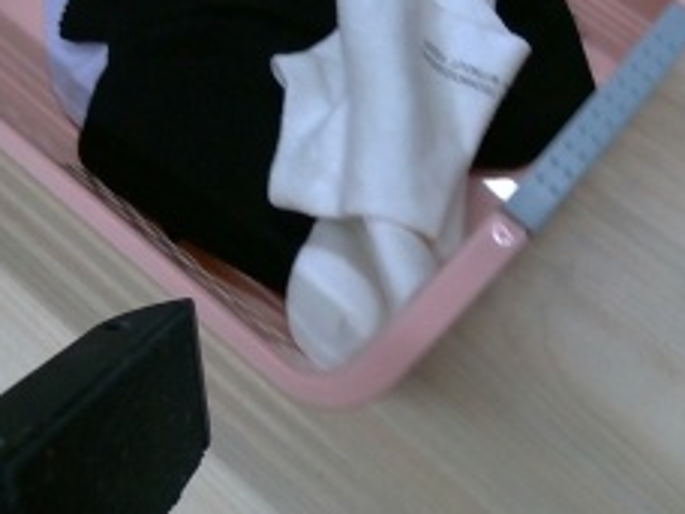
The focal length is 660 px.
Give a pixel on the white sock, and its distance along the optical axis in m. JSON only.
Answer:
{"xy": [404, 133], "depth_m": 0.212}

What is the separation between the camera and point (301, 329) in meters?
0.208

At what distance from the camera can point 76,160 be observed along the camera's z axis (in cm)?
25.3

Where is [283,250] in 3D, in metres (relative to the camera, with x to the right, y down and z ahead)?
(-0.019, -0.002, 0.230)

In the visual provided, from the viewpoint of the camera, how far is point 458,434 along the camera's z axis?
8.66 inches

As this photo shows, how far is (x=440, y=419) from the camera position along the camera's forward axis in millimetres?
222

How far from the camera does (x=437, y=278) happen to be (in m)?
0.153

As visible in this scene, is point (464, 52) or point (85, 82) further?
point (85, 82)

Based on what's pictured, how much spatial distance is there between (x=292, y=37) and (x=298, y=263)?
85 mm

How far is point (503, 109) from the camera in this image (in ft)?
0.777

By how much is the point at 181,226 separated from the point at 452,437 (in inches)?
4.61

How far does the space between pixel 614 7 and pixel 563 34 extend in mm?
31

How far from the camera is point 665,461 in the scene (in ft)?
0.675

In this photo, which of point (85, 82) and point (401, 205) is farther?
point (85, 82)

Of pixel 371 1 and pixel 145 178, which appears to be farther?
pixel 145 178

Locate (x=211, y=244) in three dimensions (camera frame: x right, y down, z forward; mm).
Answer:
(-43, -4, 236)

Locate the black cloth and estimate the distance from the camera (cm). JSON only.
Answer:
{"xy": [190, 88], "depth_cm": 24.0}

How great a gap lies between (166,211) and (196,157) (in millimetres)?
21

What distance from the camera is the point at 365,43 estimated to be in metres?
0.212
